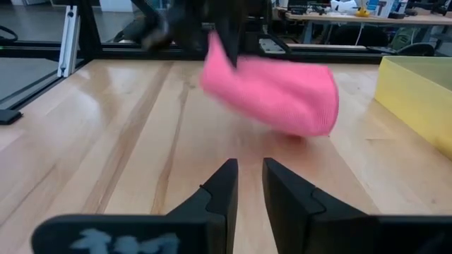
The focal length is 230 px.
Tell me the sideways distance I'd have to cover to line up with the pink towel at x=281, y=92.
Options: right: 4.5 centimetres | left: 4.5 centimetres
right: 4.5 centimetres
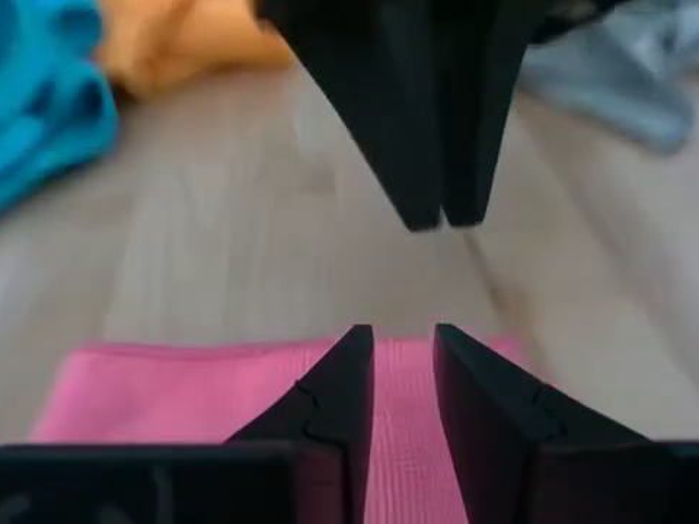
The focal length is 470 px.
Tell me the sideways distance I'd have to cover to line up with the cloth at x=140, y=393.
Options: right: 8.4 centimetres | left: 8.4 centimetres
left: 8.4 centimetres
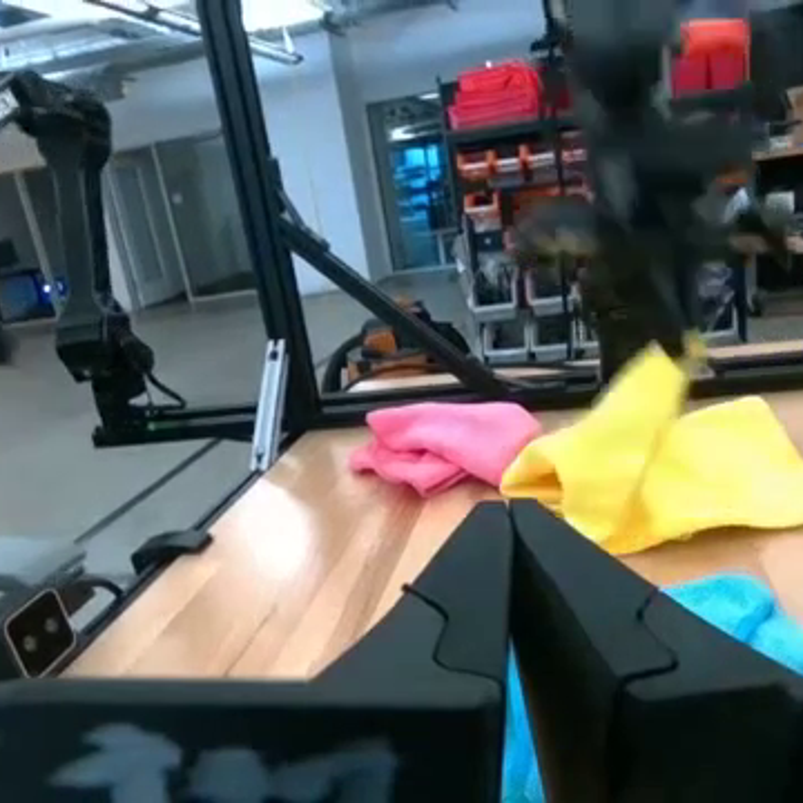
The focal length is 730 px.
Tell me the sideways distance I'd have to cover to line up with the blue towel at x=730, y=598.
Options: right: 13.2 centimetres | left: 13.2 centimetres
right: 13.2 centimetres
